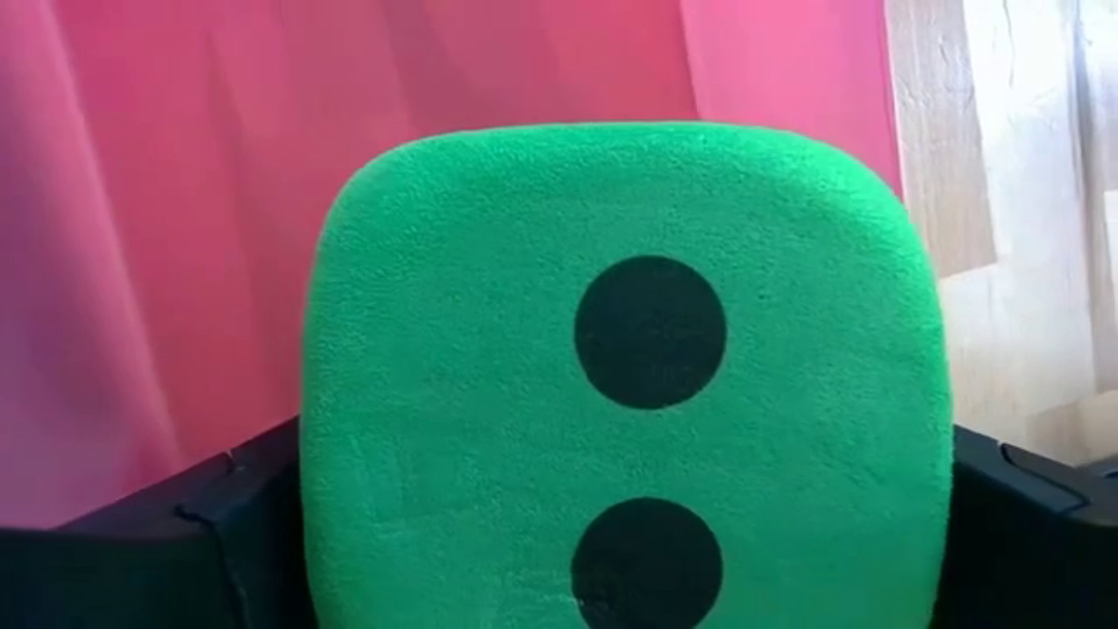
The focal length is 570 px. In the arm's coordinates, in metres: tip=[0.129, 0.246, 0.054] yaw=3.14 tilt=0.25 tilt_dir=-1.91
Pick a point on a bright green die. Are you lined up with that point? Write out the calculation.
Bright green die: pixel (629, 374)
Going straight down, the gripper lands at: (611, 408)
Gap right in the image ≈ -0.007 m (measured in the arm's xy plane; from this camera angle, the point appears right of the landing spot)
Gap up in the image ≈ 0.018 m
Image right, in the arm's axes = (cos(yaw), sin(yaw)) = (cos(3.14), sin(3.14)) = (-1.000, 0.002)
Image up, in the arm's axes = (-sin(yaw), cos(yaw)) = (-0.002, -1.000)
Move = gap right × image right + gap up × image up = -0.007 × (-1.000, 0.002) + 0.018 × (-0.002, -1.000) = (0.007, -0.018) m
New position = tip + move = (0.129, 0.246) + (0.007, -0.018) = (0.136, 0.228) m
Distance to move = √(0.007² + (-0.018)²) = 0.019 m
Lined up (within 0.02 m)? 0.019 < 0.02, so yes
